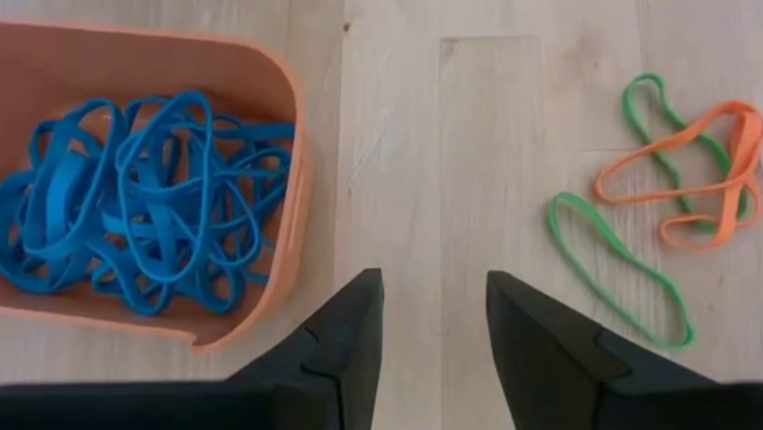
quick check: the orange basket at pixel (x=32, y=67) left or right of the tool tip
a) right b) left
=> b
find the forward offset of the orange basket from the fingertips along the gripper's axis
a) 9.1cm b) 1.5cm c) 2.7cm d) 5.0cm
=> a
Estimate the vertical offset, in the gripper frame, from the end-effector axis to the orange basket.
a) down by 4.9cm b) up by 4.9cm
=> b
